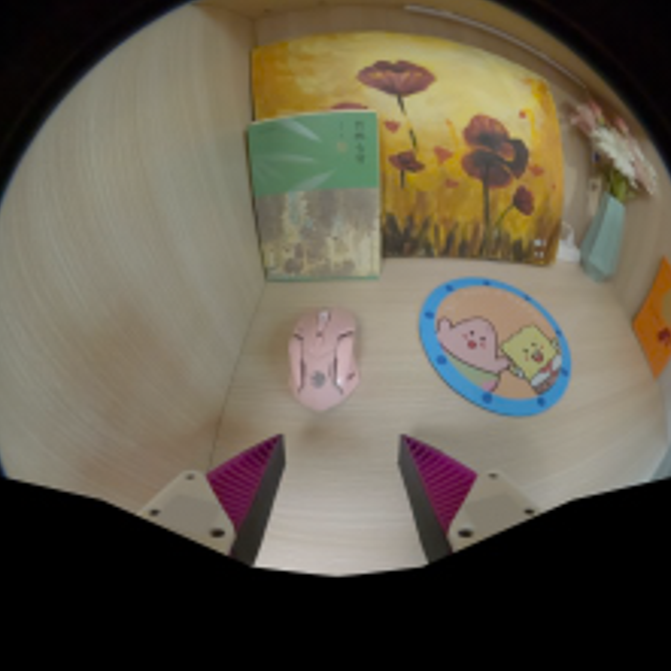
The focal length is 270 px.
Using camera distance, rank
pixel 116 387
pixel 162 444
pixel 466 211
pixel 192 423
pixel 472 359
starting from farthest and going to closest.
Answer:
pixel 466 211, pixel 472 359, pixel 192 423, pixel 162 444, pixel 116 387

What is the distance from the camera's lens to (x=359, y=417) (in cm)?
23.5

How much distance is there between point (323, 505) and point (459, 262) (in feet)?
1.253

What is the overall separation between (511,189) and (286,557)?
52.4cm

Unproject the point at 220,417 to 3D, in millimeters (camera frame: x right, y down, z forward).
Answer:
(-118, 84, 245)

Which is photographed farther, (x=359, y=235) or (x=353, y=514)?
(x=359, y=235)

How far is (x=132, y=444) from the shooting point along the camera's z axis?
122 millimetres

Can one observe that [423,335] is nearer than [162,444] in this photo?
No

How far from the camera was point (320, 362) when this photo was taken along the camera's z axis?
23.6cm

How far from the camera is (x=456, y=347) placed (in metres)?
0.273

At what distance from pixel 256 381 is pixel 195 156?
0.792ft

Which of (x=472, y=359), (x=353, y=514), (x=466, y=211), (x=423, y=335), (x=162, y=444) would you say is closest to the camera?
(x=162, y=444)

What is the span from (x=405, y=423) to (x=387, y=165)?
326 millimetres

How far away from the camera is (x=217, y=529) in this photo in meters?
0.065

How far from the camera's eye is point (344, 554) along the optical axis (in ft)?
0.497

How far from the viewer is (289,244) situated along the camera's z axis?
34.8 centimetres

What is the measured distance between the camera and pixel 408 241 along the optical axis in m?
0.372

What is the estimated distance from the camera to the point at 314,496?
0.189 m

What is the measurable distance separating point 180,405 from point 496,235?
1.525ft

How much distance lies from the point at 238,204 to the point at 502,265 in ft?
1.339

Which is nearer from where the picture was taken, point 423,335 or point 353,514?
point 353,514

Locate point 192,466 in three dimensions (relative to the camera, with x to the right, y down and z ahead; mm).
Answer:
(-125, 114, 186)

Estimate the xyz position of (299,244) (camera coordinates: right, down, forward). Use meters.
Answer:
(-0.050, -0.124, 0.347)
